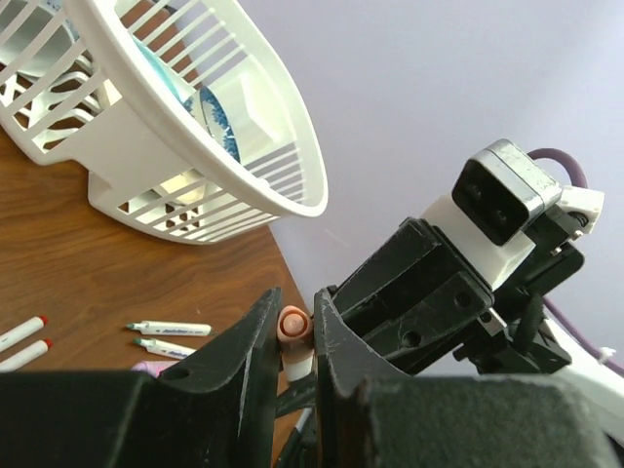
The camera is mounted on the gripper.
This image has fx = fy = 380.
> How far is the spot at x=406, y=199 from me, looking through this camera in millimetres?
About 686 mm
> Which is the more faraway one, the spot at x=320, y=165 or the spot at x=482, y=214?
The spot at x=320, y=165
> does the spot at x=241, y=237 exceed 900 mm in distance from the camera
No
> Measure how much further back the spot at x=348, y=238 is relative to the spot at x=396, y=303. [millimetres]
About 516 mm
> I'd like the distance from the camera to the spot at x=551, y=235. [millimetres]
About 185 mm
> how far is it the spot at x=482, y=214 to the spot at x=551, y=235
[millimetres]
About 34 mm
